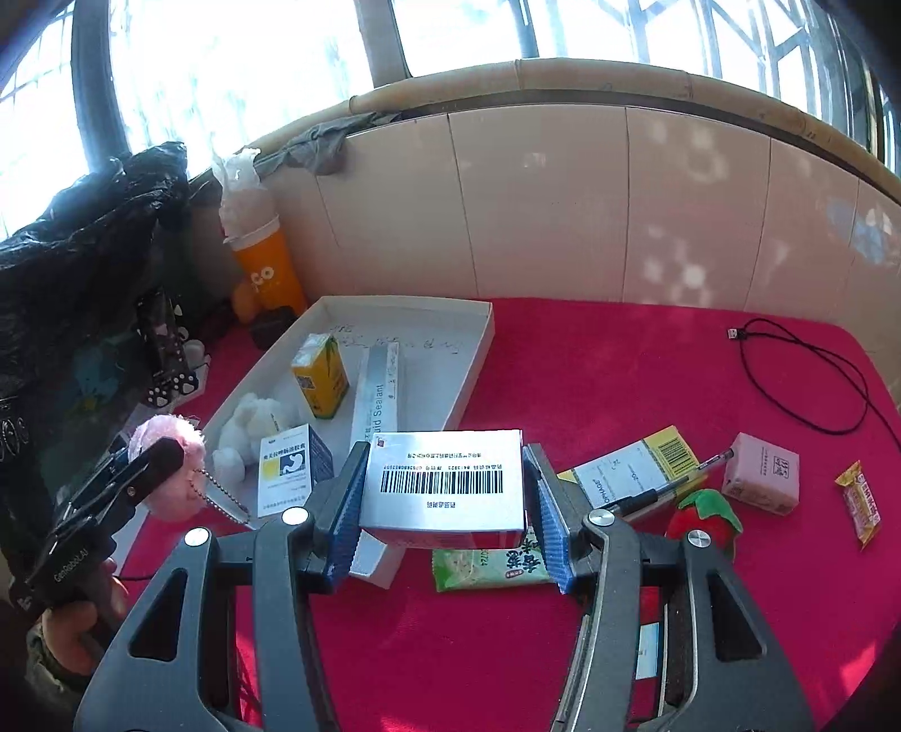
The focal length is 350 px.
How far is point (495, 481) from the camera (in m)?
0.096
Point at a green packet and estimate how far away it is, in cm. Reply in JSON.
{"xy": [490, 563], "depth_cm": 20.7}
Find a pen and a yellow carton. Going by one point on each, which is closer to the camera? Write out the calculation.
Pen: pixel (664, 487), depth ~ 19.9 cm
Yellow carton: pixel (318, 374), depth ~ 31.1 cm
Compare the depths: 19.9 < 31.1
Closer to the camera: pen
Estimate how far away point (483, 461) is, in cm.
10.0
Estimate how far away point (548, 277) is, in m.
0.423
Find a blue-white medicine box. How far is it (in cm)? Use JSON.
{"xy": [290, 472], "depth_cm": 24.1}
